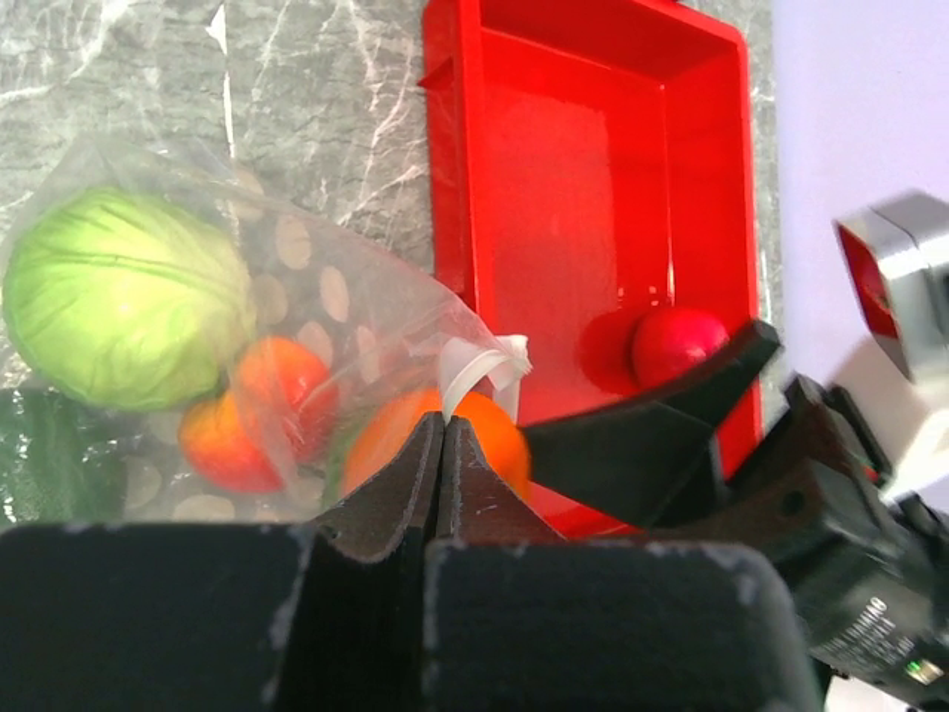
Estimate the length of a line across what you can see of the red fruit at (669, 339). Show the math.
True span: about 7.4 cm
Endpoints: (632, 365), (709, 314)
Span in pixels = sqrt((709 - 632)^2 + (365 - 314)^2) = 92 px
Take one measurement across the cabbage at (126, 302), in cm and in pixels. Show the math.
True span: about 8.9 cm
Endpoints: (76, 396), (177, 208)
Span in pixels = sqrt((177 - 76)^2 + (396 - 208)^2) = 213 px
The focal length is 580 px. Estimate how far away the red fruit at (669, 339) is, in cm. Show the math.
Distance = focal length * true span / span in pixels = 580 * 7.4 / 92 = 46.7 cm
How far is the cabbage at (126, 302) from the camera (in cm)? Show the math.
Distance = focal length * true span / span in pixels = 580 * 8.9 / 213 = 24.2 cm
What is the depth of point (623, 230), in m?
0.505
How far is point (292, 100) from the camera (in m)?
0.349
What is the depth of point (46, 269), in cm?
21.9
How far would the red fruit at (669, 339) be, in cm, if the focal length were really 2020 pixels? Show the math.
Distance = focal length * true span / span in pixels = 2020 * 7.4 / 92 = 162.5 cm
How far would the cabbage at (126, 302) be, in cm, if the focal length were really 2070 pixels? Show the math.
Distance = focal length * true span / span in pixels = 2070 * 8.9 / 213 = 86.5 cm
